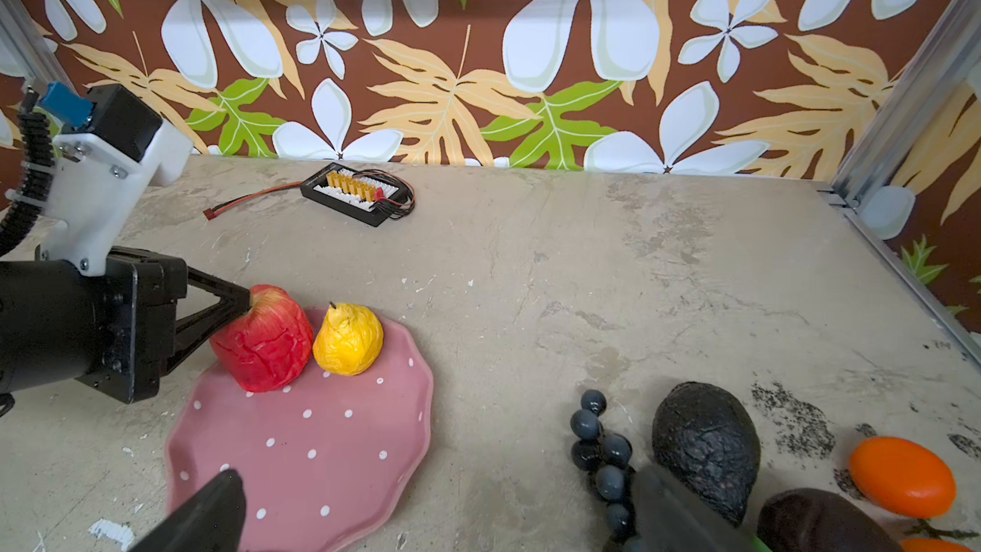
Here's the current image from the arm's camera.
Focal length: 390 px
Would pulling the dark avocado at (706, 445) toward the red apple at (267, 344) mean dragging it to the right in the image?
No
Tap the red apple at (267, 344) on its side nearest the dark avocado at (706, 445). Does it scoot left or right as the camera sees it?
Left
Pulling a string tight with the dark purple fruit at (840, 550) as the anchor and the yellow pear at (348, 338) as the far end, which way does it stretch in the image, right or left?
Left
Which way should the wrist camera pan, right or left, to bring the dark purple fruit at (840, 550) to the middle of the image?
Right
Discarding the one that sits lower in the picture, which of the dark purple fruit at (840, 550) or the dark avocado at (706, 445) is kept?
The dark avocado
